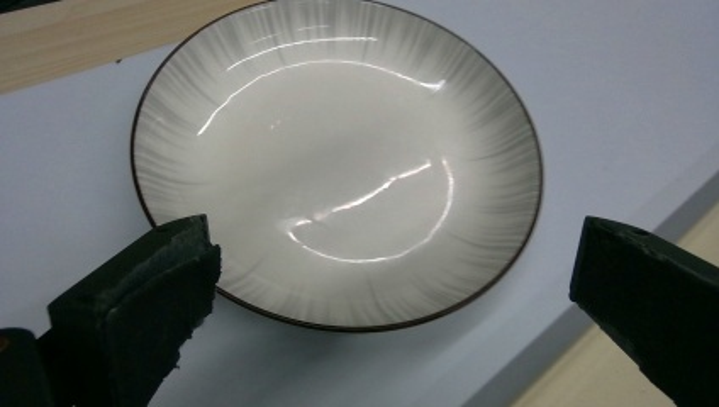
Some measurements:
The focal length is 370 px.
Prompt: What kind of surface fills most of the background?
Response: It is a smooth, pale, bluish-white surface with light wood-look areas beyond its edges.

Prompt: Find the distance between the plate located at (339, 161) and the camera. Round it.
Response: approx. 0.20 m

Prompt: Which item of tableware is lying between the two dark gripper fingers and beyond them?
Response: Plate

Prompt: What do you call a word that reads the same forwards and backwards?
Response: A palindrome

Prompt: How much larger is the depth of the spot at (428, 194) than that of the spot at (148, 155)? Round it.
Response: approx. 0.04 m

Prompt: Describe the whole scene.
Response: A glossy, pale round dish with a thin dark rim and grey streaks around its border rests on a smooth, light surface. Bright curved reflections shine on its glaze. Two dark gripper fingers, the left one with a ragged edge, reach in from the lower corners, and light wood-look areas show at the upper left and lower right.

